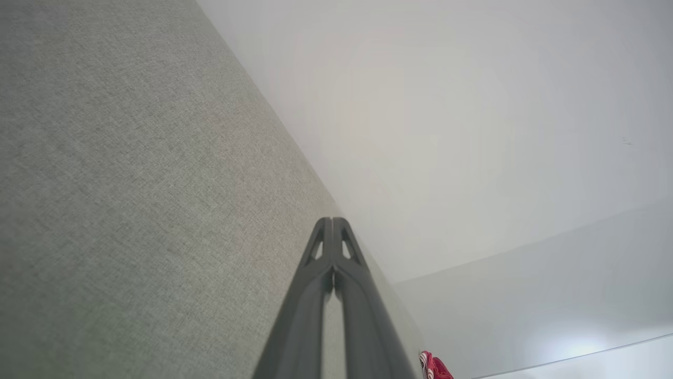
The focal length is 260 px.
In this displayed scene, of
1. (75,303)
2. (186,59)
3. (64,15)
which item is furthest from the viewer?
(186,59)

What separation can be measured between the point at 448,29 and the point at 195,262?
54.0 centimetres

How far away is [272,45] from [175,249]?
48.2 centimetres

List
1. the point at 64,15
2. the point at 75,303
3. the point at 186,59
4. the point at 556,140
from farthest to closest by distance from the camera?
the point at 556,140 > the point at 186,59 > the point at 64,15 > the point at 75,303

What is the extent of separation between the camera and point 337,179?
69.5 cm

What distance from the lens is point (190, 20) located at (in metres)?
0.319

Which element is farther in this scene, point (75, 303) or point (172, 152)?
point (172, 152)

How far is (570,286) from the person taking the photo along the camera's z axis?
709 millimetres

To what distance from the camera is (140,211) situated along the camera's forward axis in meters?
0.167

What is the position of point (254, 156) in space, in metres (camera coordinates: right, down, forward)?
(-0.093, -0.030, 0.302)

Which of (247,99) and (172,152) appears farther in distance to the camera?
(247,99)

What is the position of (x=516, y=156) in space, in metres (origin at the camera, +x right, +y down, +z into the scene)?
(0.410, -0.059, 0.582)

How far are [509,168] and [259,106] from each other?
1.876ft

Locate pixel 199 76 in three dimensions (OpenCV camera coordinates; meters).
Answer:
(-0.146, -0.114, 0.279)

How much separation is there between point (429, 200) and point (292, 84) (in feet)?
1.472

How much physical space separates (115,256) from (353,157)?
54.5cm

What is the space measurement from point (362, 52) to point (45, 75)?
482 mm

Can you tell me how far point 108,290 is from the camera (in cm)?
13.6

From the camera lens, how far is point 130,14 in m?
0.232

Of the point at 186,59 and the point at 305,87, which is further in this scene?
the point at 305,87

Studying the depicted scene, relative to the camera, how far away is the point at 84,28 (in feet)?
0.605

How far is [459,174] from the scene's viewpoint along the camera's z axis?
2.083ft

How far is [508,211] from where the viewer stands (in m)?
0.666
